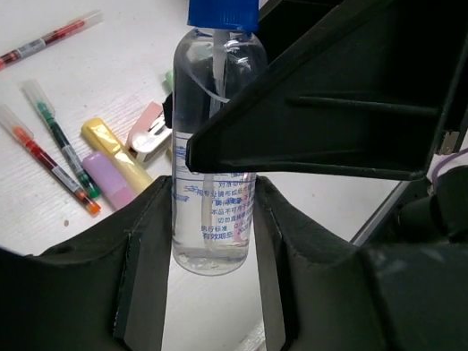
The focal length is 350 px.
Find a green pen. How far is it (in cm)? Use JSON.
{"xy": [32, 89], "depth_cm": 35.1}
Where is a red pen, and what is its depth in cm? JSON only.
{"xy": [94, 18], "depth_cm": 42.4}
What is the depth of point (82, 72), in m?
0.391
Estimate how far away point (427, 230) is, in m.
0.429
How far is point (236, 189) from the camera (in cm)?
12.3
